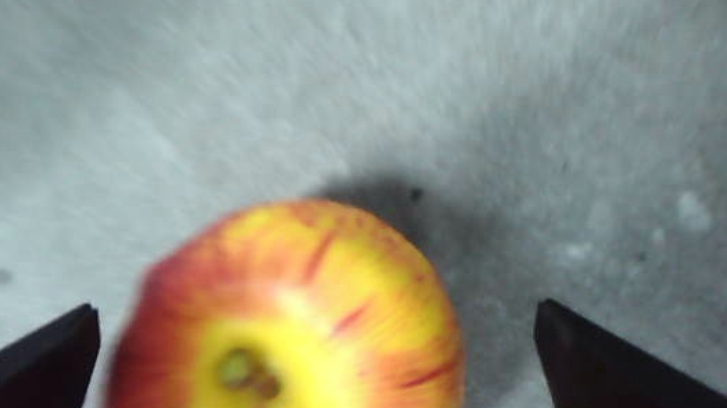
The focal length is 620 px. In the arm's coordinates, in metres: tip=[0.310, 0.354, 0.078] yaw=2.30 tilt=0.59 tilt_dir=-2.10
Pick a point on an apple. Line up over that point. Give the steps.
Apple: pixel (286, 361)
Spot straight below the gripper: (322, 322)
Error right in the image ~ -0.002 m
Error up in the image ~ -0.005 m
Image right, in the arm's axes = (cos(yaw), sin(yaw)) = (cos(2.30), sin(2.30)) = (-0.666, 0.746)
Image up, in the arm's axes = (-sin(yaw), cos(yaw)) = (-0.746, -0.666)
Move = error right * image right + error up * image up = -0.002 * (-0.666, 0.746) + (-0.005) * (-0.746, -0.666) = (0.005, 0.002) m
New position = tip + move = (0.310, 0.354) + (0.005, 0.002) = (0.315, 0.356) m
Length of the move = sqrt(0.005**2 + 0.002**2) = 0.005 m
Already lined up (within 0.02 m)? 0.005 < 0.02, so yes
